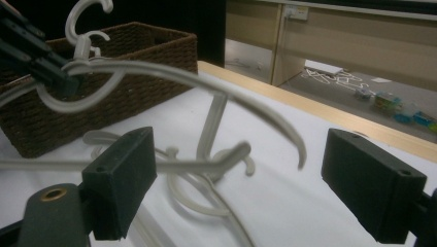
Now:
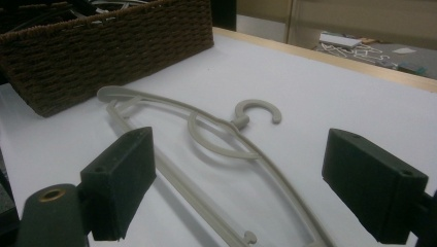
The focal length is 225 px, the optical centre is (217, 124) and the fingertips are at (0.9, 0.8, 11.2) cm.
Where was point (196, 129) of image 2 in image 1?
[175, 182]
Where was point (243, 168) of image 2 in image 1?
[216, 224]
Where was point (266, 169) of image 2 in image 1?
[235, 226]
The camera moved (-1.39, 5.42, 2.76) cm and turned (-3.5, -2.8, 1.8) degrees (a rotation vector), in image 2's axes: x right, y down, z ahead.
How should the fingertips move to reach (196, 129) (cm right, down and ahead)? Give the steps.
In image 1: (175, 182)
Lens distortion: small
Corrected for the turn = (175, 182) rotated by (3.5, 2.8, -1.8) degrees = (188, 168)
Parallax in y = 168 − 129 = 39 px
Pixels from centre = 168 − 124 = 44 px
Depth = (focal length × move down − pixels from centre × move ahead) / parallax = (225 × 5.42 − 44 × 2.76) / 39 = (1219.5 − 121.44) / 39 = 1098.06 / 39 = 28.2 cm
Right of the camera = (x − centre x) × depth / focal length = (196 − 217) × 28.2 / 225 = -2.6 cm
Down from the camera = (y − centre y) × depth / focal length = (129 − 124) × 28.2 / 225 = 0.6 cm
Offset = (right, down, depth) − fingertips = (-2.6, 0.6, 28.2) − (0.9, 0.8, 11.2) = (-3.5, -0.2, 17.0) cm
Would closing now pinch that exact spot? no
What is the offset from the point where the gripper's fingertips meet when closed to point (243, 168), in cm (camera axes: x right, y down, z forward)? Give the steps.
In image 1: (216, 224)
Lens distortion: small
Corrected for the turn = (216, 224) rotated by (3.5, 2.8, -1.8) degrees = (230, 208)
Parallax in y = 208 − 168 = 40 px
Pixels from centre = 208 − 124 = 84 px
Depth = (focal length × move down − pixels from centre × move ahead) / parallax = (225 × 5.42 − 84 × 2.76) / 40 = (1219.5 − 231.84) / 40 = 987.66 / 40 = 24.7 cm
Right of the camera = (x − centre x) × depth / focal length = (243 − 217) × 24.7 / 225 = 2.9 cm
Down from the camera = (y − centre y) × depth / focal length = (168 − 124) × 24.7 / 225 = 4.8 cm
Offset = (right, down, depth) − fingertips = (2.9, 4.8, 24.7) − (0.9, 0.8, 11.2) = (2.0, 4.0, 13.5) cm
Would closing now pinch that exact spot? no
